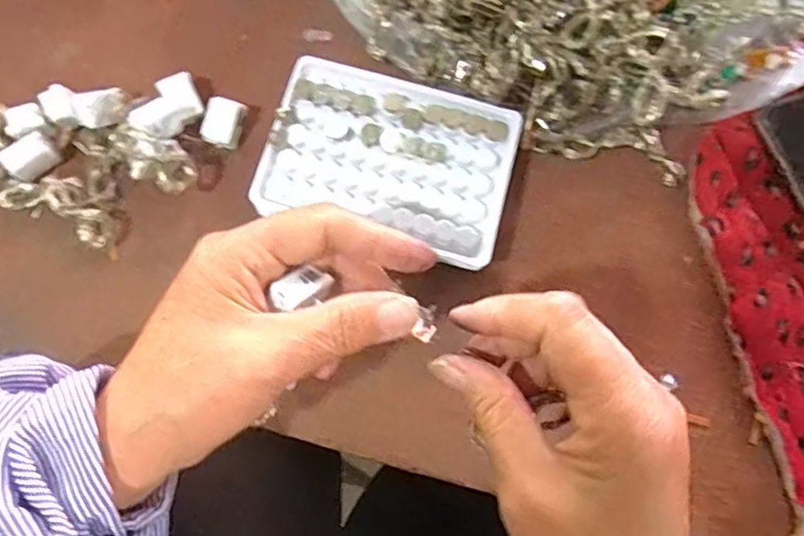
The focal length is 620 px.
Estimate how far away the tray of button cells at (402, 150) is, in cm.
34.0
